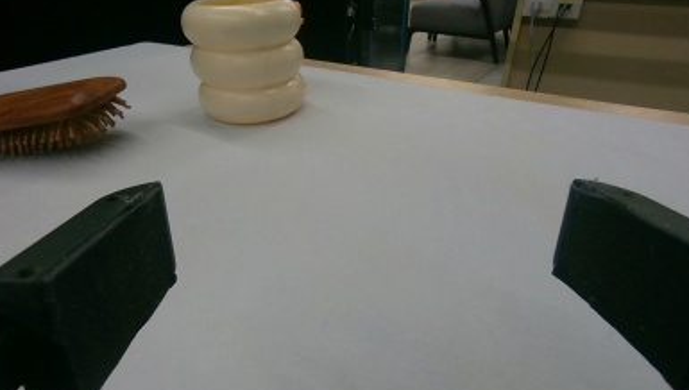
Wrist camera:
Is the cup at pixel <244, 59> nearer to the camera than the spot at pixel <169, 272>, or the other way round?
spot at pixel <169, 272>
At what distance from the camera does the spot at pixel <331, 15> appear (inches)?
60.5
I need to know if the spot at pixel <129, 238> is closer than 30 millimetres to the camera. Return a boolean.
False
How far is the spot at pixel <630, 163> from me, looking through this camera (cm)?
28.4
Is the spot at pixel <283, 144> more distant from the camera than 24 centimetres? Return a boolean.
True
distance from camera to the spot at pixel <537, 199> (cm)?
24.7
